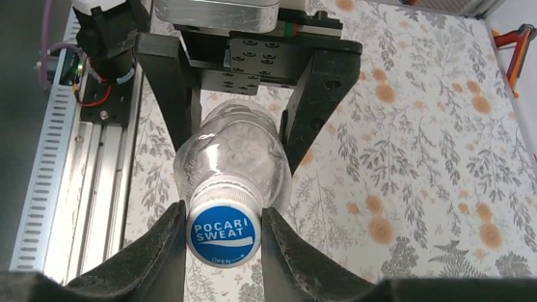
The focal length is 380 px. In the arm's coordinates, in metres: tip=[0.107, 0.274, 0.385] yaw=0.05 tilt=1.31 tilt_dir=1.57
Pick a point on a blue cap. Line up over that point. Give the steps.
Blue cap: pixel (223, 234)
Where the gripper would land: (225, 214)
Gap right in the image ≈ -0.001 m
Gap up in the image ≈ -0.010 m
Image right, in the arm's axes = (cos(yaw), sin(yaw)) = (cos(0.05), sin(0.05)) = (0.999, 0.050)
Image up, in the arm's axes = (-sin(yaw), cos(yaw)) = (-0.050, 0.999)
Move = gap right × image right + gap up × image up = -0.001 × (0.999, 0.050) + (-0.010) × (-0.050, 0.999) = (0.000, -0.010) m
Goal = tip + move = (0.107, 0.274) + (0.000, -0.010) = (0.107, 0.264) m
Length of the move = √(0.000² + (-0.010)²) = 0.010 m
Lined up to begin with (within 0.02 m)? 0.010 < 0.02, so yes
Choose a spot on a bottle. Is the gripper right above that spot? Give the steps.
Bottle: pixel (232, 155)
Where the gripper would land: (225, 214)
Gap right in the image ≈ 0.006 m
Gap up in the image ≈ 0.033 m
Image right, in the arm's axes = (cos(yaw), sin(yaw)) = (cos(0.05), sin(0.05)) = (0.999, 0.050)
Image up, in the arm's axes = (-sin(yaw), cos(yaw)) = (-0.050, 0.999)
Move = gap right × image right + gap up × image up = 0.006 × (0.999, 0.050) + 0.033 × (-0.050, 0.999) = (0.004, 0.033) m
Goal = tip + move = (0.107, 0.274) + (0.004, 0.033) = (0.111, 0.307) m
Length of the move = √(0.004² + 0.033²) = 0.033 m
Lined up (within 0.02 m)? 0.033 ≥ 0.02, so no
